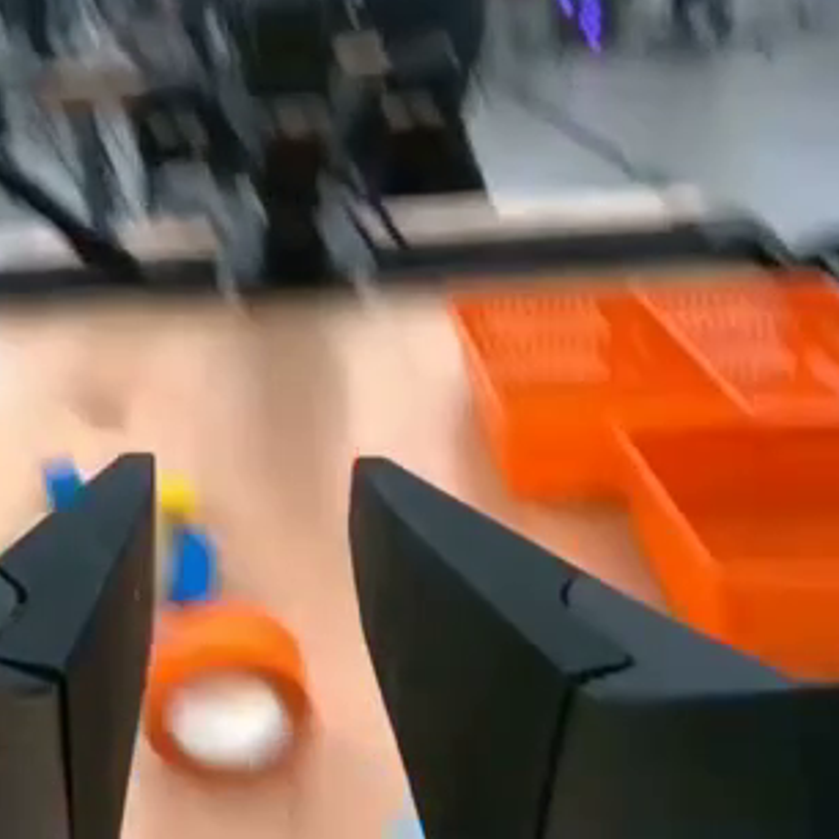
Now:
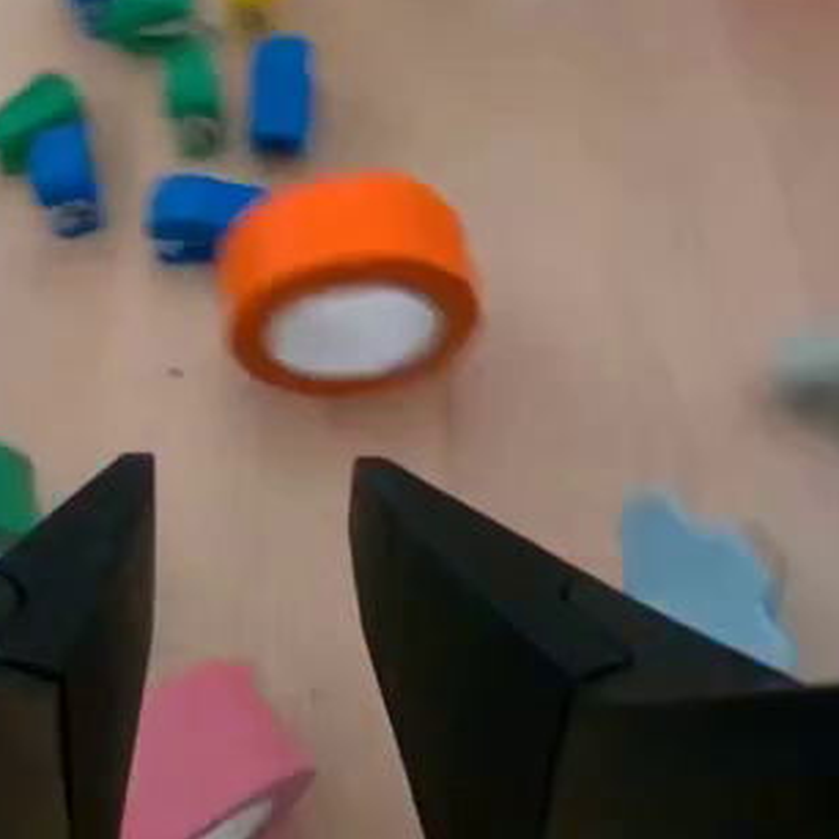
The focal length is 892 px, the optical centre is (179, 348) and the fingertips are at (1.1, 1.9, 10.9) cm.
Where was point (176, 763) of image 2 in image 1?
out of view
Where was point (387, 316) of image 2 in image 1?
[256, 716]
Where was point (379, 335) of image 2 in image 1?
[250, 732]
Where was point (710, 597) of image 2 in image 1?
out of view
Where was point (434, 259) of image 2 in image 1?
[286, 669]
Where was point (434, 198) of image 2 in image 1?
[287, 633]
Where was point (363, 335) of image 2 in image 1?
[239, 731]
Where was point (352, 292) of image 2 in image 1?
[234, 690]
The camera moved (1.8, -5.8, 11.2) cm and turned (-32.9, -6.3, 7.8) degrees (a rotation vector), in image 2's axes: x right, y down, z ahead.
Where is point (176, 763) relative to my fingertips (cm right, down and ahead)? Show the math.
In image 1: out of view, so can't triangulate
Depth by eye ≈ 14.6 cm
Right of the camera = (x − centre x) × depth ÷ focal length = (176 − 179) × 14.6 ÷ 892 = 0.0 cm
Down from the camera = (y − centre y) × depth ÷ focal length = (763 − 348) × 14.6 ÷ 892 = 6.8 cm
From the fingertips = (right, down, depth) − fingertips = (0.0, 6.8, 14.6) − (1.1, 1.9, 10.9) = (-1.1, 4.9, 3.7) cm
Between the fingers? no
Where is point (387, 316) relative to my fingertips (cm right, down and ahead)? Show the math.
In image 1: (256, 716)
Lens distortion: small
Corrected for the turn = (256, 716) rotated by (32.9, 6.3, -7.8) degrees = (364, 165)
Disparity in y = 165 − 316 = -151 px
Pixels from centre = 165 − 348 = -183 px
Depth = (focal length × move down − pixels from centre × move ahead) ÷ disparity = (892 × (-5.8) − (-183) × 11.2) ÷ (-151) = (-5173.6 − (-2049.6)) ÷ (-151) = -3124 ÷ (-151) = 20.7 cm
Right of the camera = (x − centre x) × depth ÷ focal length = (387 − 179) × 20.7 ÷ 892 = 4.8 cm
Down from the camera = (y − centre y) × depth ÷ focal length = (316 − 348) × 20.7 ÷ 892 = -0.7 cm
From the fingertips = (right, down, depth) − fingertips = (4.8, -0.7, 20.7) − (1.1, 1.9, 10.9) = (3.7, -2.6, 9.8) cm
Between the fingers? no
